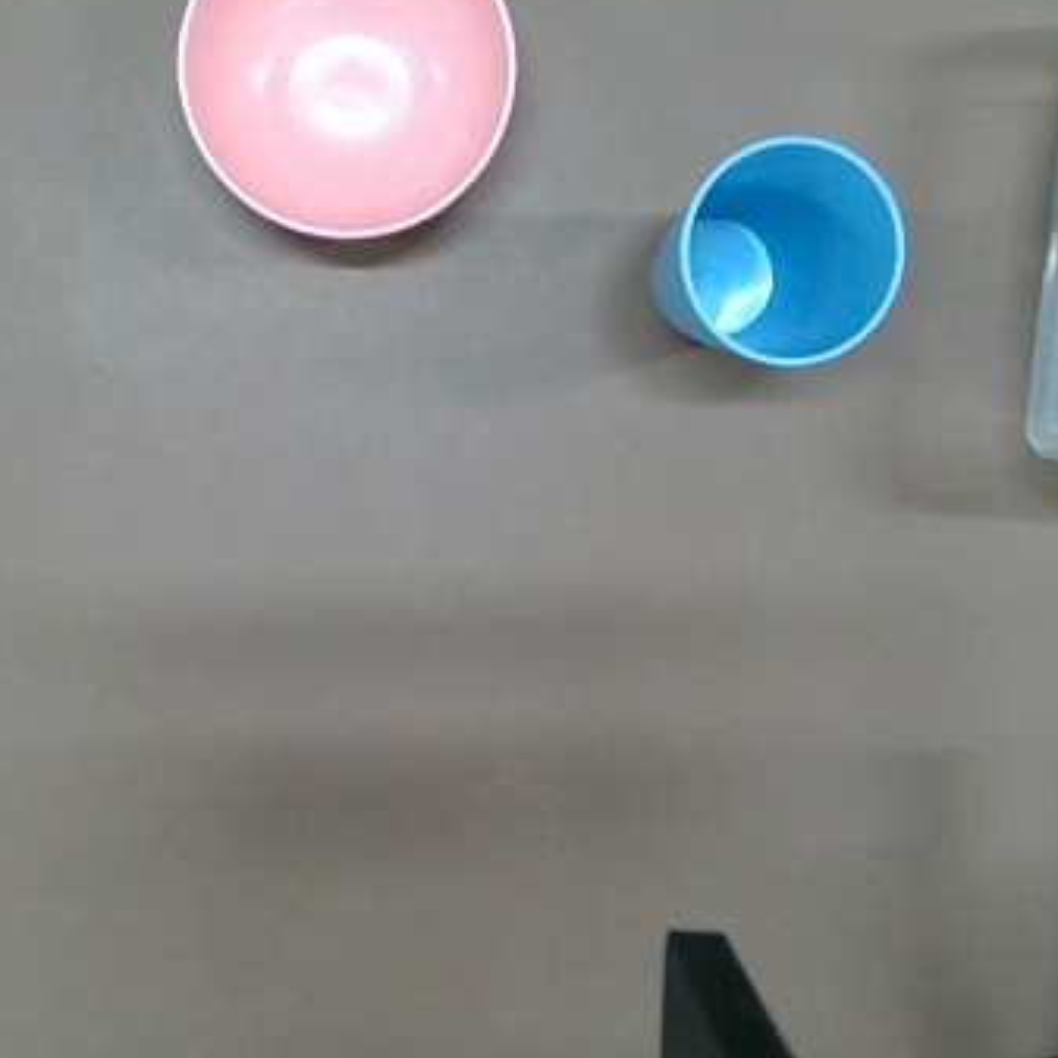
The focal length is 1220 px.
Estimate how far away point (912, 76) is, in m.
0.542
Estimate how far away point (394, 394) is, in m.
0.550
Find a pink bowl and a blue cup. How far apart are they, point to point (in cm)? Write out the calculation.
Pink bowl: at (343, 29), depth ≈ 51.9 cm
Blue cup: at (783, 259), depth ≈ 52.8 cm
Gap in the image plane ≈ 21.4 cm
Depth gap = 52.8 − 51.9 = 0.9 cm
Total distance = √(gap in the image plane² + depth gap²) = √(21.4² + 0.9²) = 21.4 cm
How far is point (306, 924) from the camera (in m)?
0.573
